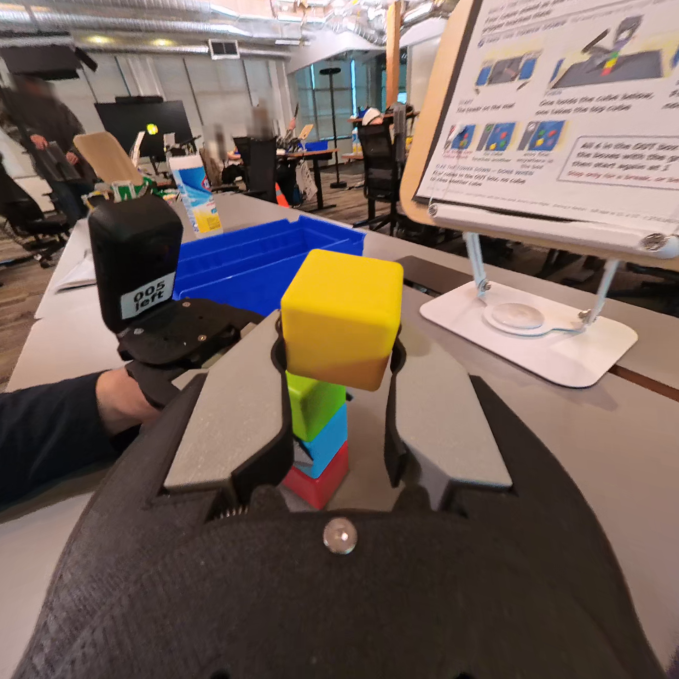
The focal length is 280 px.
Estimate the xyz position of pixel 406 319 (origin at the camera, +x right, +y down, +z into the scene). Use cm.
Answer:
(10.1, -2.9, 42.6)

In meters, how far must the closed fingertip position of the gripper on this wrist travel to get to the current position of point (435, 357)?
0.066

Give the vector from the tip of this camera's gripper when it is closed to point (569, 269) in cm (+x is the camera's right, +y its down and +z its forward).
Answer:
(166.5, -49.3, 190.5)

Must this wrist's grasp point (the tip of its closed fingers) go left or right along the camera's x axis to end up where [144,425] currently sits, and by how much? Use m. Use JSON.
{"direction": "left", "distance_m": 0.200}

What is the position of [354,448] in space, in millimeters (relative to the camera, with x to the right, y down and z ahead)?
(14, 100, 260)

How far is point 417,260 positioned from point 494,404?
570 mm

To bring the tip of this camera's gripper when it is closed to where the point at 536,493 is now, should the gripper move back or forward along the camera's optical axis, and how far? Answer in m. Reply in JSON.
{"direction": "back", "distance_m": 0.093}

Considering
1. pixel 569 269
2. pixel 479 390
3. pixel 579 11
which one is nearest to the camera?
pixel 479 390

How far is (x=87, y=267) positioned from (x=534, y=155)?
0.950m

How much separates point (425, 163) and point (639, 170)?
7.92 inches

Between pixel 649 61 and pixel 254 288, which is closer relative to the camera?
pixel 649 61

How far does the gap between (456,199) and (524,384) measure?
0.710ft

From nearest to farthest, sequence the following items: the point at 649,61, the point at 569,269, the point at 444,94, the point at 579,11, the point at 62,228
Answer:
the point at 649,61 < the point at 579,11 < the point at 444,94 < the point at 569,269 < the point at 62,228

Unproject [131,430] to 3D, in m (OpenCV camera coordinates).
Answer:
(-0.212, 0.093, 0.290)

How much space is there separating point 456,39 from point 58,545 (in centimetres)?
59.8

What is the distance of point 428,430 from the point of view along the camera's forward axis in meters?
0.073

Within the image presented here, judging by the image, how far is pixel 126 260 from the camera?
0.160 meters

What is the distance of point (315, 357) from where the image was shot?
112 millimetres

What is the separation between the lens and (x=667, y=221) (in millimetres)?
207

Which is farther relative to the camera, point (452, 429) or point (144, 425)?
point (144, 425)

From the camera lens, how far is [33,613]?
0.183 m

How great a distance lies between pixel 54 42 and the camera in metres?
1.095

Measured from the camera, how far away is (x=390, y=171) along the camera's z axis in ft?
8.835

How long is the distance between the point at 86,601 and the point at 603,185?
0.360m

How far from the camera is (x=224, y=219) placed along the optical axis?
43.17 inches

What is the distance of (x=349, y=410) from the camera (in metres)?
0.295
